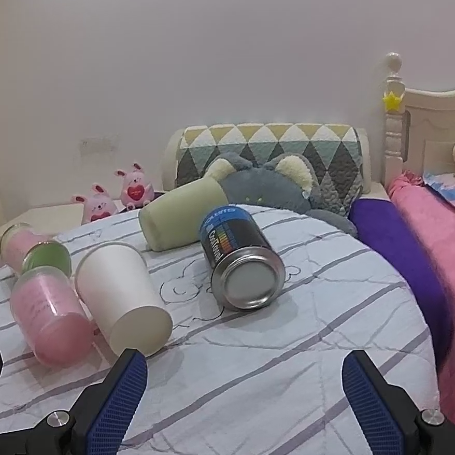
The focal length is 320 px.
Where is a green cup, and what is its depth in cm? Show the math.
Pixel: (181, 217)
Opposite edges: (143, 233), (227, 198)
Size in pixels = √((227 - 143)² + (233 - 198)²) = 91 px
Physical size ≈ 11.5 cm
Distance = focal length · physical size / size in pixels = 320 · 11.5 / 91 = 40.4 cm
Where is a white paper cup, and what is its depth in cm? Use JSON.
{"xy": [122, 293], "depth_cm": 22.4}
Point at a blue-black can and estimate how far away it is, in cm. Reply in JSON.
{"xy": [241, 261], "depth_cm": 26.0}
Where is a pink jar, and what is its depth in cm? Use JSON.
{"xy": [49, 313], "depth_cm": 20.8}
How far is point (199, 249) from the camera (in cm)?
39.2
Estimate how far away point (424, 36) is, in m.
0.818
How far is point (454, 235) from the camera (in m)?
0.707
